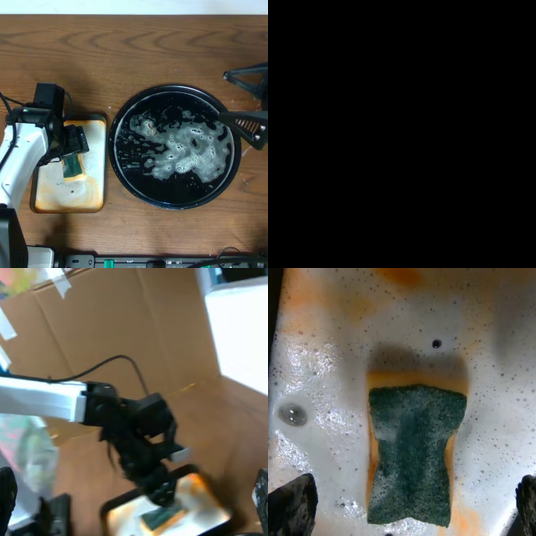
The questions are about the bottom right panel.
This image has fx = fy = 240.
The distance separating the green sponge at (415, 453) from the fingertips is 1.5 in.
